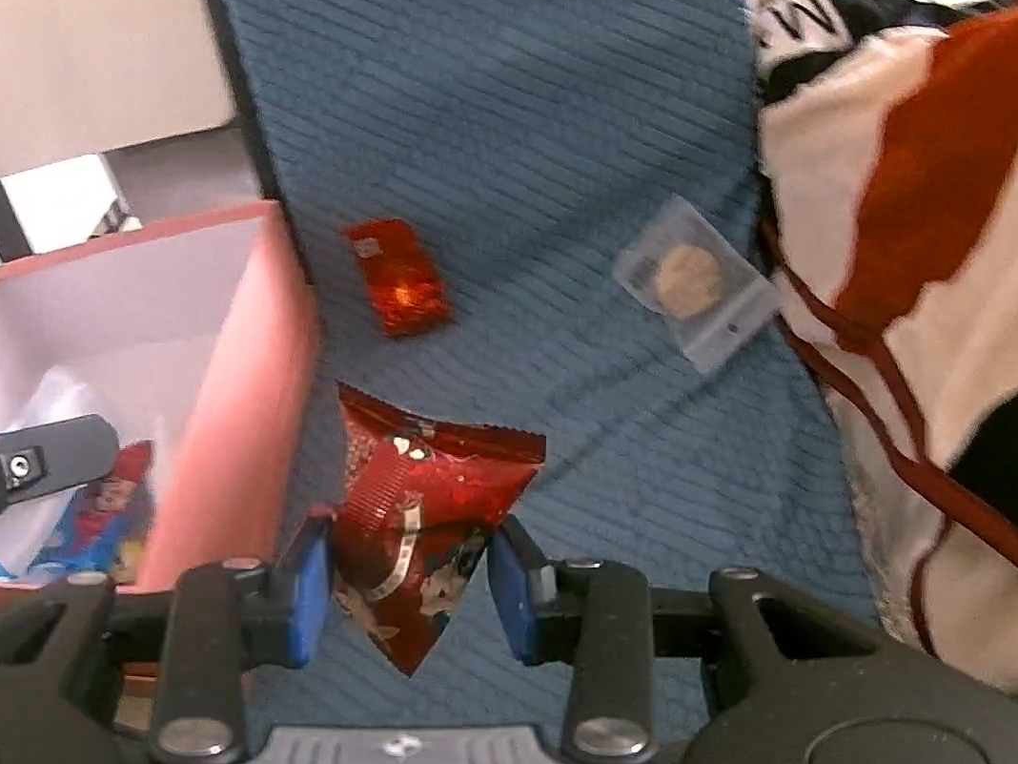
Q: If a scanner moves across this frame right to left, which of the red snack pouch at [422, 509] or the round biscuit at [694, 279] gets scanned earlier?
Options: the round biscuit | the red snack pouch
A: the round biscuit
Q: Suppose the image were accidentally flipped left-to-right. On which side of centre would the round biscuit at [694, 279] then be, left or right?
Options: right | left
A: left
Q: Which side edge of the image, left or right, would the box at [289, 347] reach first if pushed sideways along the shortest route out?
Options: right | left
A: left
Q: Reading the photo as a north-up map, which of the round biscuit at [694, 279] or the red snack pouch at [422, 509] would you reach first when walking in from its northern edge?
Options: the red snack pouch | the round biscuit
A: the round biscuit
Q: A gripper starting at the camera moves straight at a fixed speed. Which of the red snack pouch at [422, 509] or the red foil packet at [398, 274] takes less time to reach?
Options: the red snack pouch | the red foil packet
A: the red snack pouch
